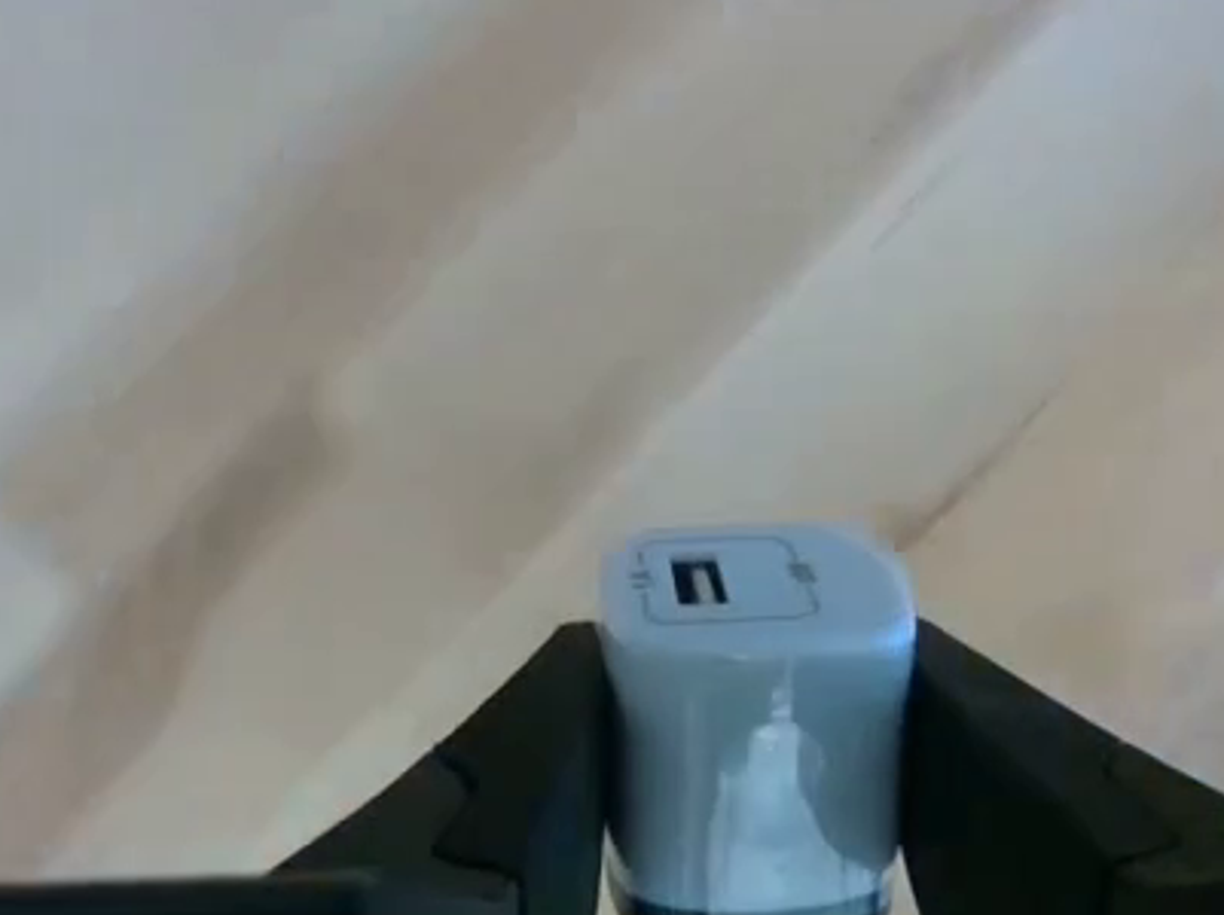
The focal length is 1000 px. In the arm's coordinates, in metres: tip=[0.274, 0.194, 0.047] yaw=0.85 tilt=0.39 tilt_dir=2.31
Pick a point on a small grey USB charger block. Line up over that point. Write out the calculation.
Small grey USB charger block: at (755, 742)
Where the gripper would land: (765, 675)
Error right in the picture ~ -0.003 m
Error up in the picture ~ -0.004 m
Picture right, in the arm's axes = (cos(yaw), sin(yaw)) = (cos(0.85), sin(0.85)) = (0.660, 0.751)
Picture up, in the arm's axes = (-sin(yaw), cos(yaw)) = (-0.751, 0.660)
Move = error right * picture right + error up * picture up = -0.003 * (0.660, 0.751) + (-0.004) * (-0.751, 0.660) = (0.001, -0.005) m
Target = tip + move = (0.274, 0.194) + (0.001, -0.005) = (0.275, 0.189) m
Length of the move = sqrt(0.001**2 + (-0.005)**2) = 0.005 m
Lined up already (within 0.02 m)? 0.005 < 0.02, so yes
